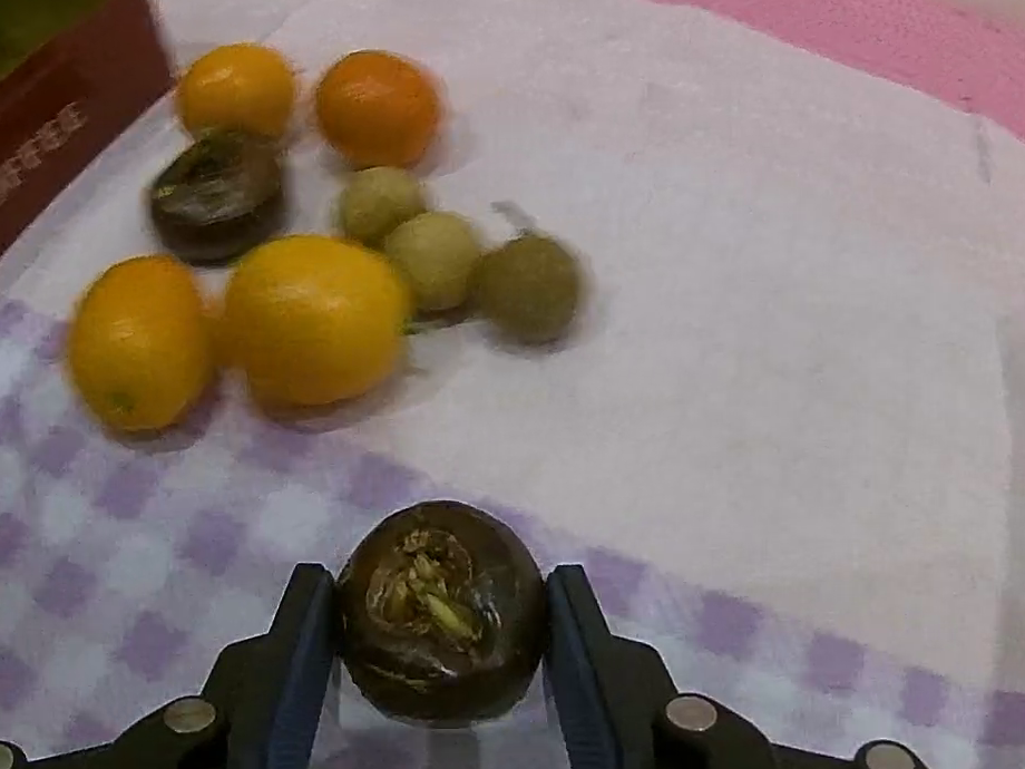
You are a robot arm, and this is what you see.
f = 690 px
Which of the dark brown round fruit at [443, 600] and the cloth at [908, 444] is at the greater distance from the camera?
The cloth.
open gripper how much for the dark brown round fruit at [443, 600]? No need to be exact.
~3 cm.
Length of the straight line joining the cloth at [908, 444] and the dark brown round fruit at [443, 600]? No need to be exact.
~12 cm.
